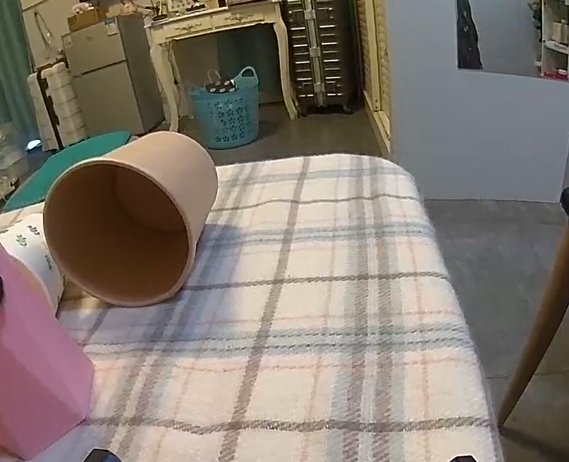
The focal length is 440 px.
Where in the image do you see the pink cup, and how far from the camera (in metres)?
[2, 329], 0.136 metres

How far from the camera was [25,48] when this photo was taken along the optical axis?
8.892 ft

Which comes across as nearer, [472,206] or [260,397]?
[260,397]

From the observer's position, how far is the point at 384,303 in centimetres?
20.5

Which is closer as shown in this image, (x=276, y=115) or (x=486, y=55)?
(x=486, y=55)

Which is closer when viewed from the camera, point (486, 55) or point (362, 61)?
point (486, 55)

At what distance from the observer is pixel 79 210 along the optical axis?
0.797 ft

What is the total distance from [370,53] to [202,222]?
78.04 inches

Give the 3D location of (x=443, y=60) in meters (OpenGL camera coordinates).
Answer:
(0.449, 0.522, -1.149)

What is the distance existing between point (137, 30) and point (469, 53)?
2.106 metres

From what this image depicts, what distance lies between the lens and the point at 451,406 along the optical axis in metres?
0.146

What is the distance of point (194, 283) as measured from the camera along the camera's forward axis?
24.1 cm

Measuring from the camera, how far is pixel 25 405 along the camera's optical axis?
0.474ft

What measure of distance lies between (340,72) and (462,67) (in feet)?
3.933

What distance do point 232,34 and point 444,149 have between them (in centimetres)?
167.9

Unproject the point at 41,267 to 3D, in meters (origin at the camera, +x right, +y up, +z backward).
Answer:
(-0.135, -0.014, -0.217)

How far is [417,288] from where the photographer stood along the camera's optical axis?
0.210m

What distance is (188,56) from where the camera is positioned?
8.322ft
